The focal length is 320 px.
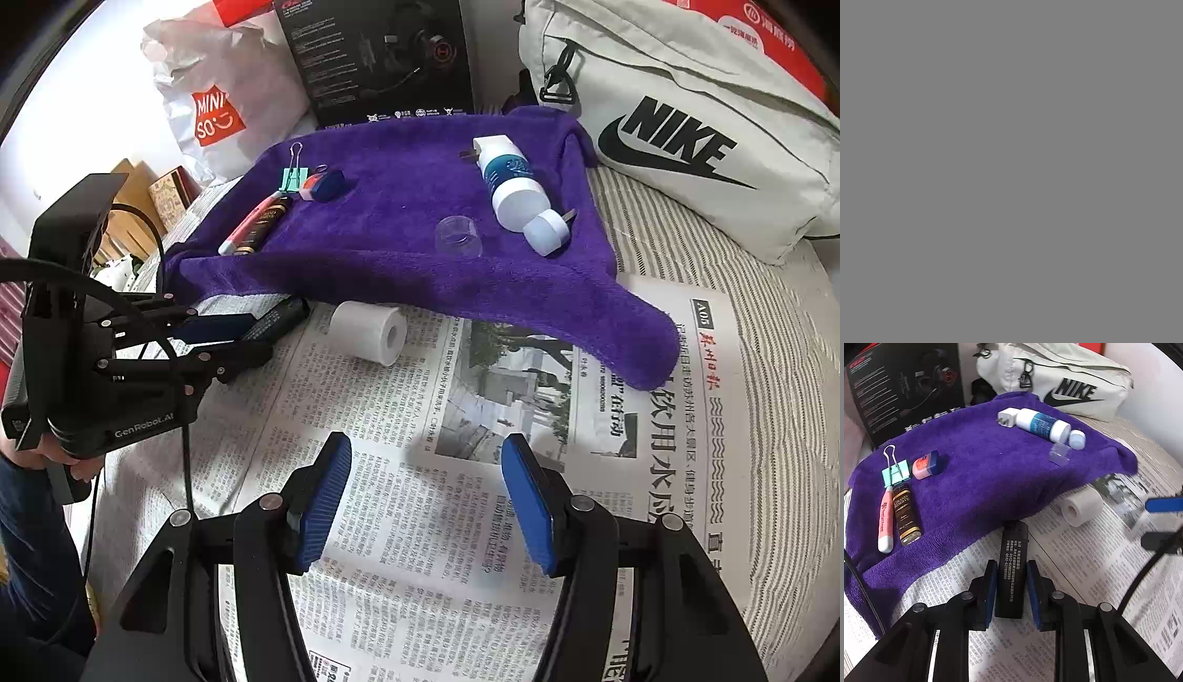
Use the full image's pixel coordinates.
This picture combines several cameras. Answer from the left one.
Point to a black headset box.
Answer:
[384,58]

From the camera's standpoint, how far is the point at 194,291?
9.05 inches

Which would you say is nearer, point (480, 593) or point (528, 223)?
point (480, 593)

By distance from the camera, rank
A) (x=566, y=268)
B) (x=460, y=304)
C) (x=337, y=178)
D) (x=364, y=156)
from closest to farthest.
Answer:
(x=566, y=268)
(x=460, y=304)
(x=337, y=178)
(x=364, y=156)

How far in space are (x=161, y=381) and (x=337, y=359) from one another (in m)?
0.101

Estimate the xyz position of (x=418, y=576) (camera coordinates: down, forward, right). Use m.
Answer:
(0.092, 0.113, -0.004)

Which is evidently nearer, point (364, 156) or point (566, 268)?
point (566, 268)

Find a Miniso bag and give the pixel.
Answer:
(221, 100)

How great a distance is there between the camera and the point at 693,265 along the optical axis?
0.167m

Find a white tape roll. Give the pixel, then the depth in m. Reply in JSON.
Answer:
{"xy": [370, 331], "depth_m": 0.150}

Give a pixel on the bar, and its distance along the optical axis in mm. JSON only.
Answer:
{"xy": [278, 320], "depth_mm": 188}

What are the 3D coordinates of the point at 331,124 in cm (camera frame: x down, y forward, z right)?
(-31.1, 33.6, -12.8)

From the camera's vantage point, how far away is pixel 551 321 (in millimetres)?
151

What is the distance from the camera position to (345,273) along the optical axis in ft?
0.556

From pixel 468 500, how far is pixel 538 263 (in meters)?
0.111

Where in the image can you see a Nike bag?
[677,132]

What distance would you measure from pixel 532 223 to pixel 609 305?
0.075 metres

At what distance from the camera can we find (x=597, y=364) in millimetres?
148

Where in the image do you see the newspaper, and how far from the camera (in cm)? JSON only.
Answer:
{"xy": [473, 525], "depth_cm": 12.4}

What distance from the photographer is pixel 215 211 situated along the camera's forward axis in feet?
0.816

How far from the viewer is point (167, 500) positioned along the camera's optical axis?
0.143 m

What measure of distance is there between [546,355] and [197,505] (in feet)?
0.719

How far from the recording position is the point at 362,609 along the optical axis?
0.349ft
